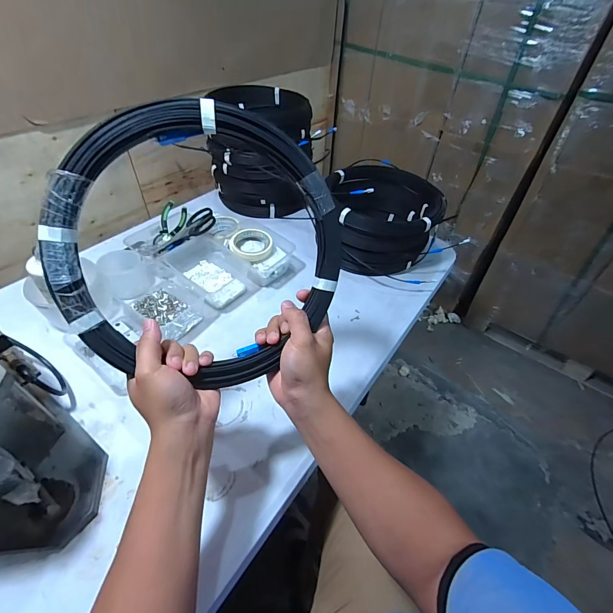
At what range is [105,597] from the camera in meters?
0.280

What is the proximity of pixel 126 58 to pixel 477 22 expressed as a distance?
1031 mm

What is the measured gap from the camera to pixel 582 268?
3.885 ft

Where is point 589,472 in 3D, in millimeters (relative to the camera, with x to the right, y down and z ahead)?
(1005, 589, 1165)

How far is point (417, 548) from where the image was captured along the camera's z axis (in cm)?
34.1

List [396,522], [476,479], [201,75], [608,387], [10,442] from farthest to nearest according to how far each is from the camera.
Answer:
[608,387] → [476,479] → [201,75] → [10,442] → [396,522]

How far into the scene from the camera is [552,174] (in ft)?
3.644

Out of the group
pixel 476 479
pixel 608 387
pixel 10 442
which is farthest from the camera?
pixel 608 387

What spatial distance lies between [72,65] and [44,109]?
0.113 metres

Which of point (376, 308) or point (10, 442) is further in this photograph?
point (376, 308)

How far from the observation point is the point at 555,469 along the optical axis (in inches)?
45.19

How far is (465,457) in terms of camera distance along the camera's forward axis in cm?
120.2

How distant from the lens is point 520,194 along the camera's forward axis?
1.193m

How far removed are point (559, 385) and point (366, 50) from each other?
160.9 centimetres

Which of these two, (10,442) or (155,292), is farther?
(155,292)

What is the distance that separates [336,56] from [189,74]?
27.62 inches

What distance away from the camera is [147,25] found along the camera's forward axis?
81.6 cm

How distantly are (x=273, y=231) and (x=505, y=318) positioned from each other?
1222 mm

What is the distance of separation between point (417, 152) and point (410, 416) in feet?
3.520

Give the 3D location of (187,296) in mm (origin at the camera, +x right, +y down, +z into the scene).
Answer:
(-263, -22, 728)

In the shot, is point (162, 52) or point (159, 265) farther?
point (162, 52)

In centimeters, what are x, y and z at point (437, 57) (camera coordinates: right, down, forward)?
(45.4, -86.0, 113.3)

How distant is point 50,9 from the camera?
651 millimetres
